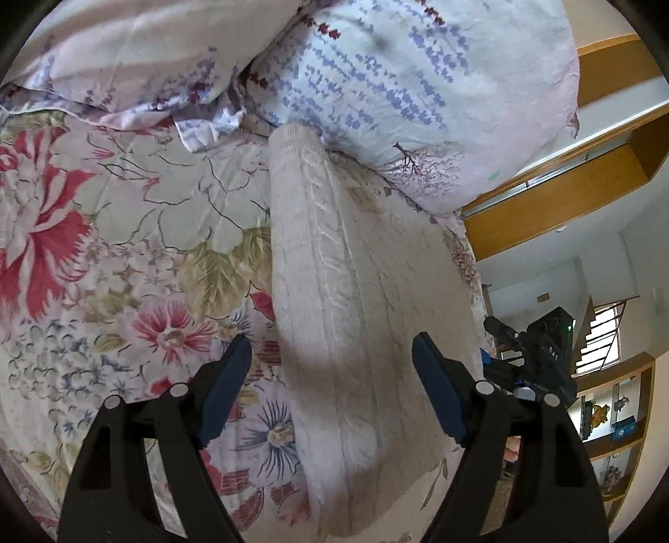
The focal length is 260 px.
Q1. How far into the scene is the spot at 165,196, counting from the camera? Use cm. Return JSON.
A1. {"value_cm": 11.5}

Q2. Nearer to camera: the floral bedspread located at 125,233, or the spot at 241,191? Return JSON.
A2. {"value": "floral bedspread located at 125,233"}

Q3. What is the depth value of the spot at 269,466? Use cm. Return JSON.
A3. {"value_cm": 10.5}

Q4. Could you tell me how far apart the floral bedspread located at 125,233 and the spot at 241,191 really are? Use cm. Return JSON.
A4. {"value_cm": 8.0}

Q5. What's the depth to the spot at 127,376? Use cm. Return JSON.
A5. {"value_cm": 7.8}

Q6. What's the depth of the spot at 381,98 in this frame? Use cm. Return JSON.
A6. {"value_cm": 18.0}

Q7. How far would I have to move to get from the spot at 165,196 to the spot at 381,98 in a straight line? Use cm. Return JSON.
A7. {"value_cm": 18.3}

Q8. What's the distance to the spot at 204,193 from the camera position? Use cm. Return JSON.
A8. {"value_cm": 13.3}

